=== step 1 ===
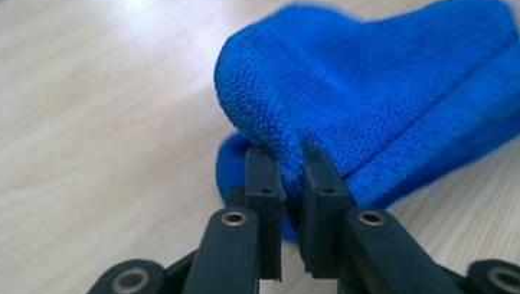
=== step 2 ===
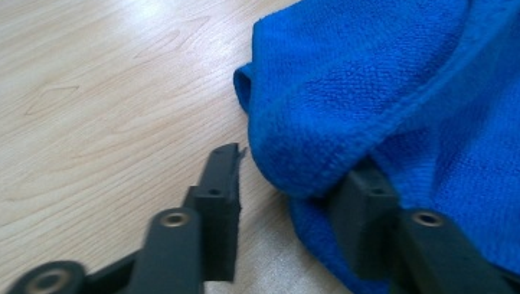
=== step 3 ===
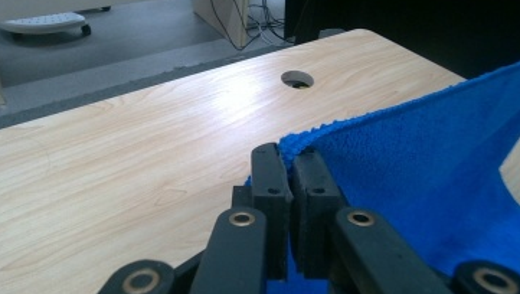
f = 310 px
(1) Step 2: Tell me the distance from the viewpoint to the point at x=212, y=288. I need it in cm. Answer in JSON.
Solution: {"estimate_cm": 10.8}
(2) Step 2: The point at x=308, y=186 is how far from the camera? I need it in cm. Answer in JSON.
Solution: {"estimate_cm": 8.6}
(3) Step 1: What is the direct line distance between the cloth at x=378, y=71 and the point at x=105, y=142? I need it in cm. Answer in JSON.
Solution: {"estimate_cm": 15.6}
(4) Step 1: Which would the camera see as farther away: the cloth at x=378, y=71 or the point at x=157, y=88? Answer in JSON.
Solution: {"estimate": "point at x=157, y=88"}
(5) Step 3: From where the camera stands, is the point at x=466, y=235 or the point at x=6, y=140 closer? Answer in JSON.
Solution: {"estimate": "point at x=466, y=235"}
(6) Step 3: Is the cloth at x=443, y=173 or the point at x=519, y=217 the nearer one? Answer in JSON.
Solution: {"estimate": "cloth at x=443, y=173"}
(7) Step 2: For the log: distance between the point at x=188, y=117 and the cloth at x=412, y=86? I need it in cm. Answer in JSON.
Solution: {"estimate_cm": 10.8}
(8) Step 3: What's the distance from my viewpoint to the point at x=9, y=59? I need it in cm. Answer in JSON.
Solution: {"estimate_cm": 145.9}
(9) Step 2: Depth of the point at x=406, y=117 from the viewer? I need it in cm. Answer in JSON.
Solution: {"estimate_cm": 8.4}
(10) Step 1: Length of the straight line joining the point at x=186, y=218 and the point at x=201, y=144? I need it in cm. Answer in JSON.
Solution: {"estimate_cm": 4.7}
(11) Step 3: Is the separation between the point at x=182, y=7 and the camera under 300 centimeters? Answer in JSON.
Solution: {"estimate": true}
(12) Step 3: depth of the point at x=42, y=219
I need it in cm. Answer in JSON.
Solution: {"estimate_cm": 26.9}
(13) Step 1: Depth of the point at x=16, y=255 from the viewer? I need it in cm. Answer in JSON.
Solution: {"estimate_cm": 14.5}
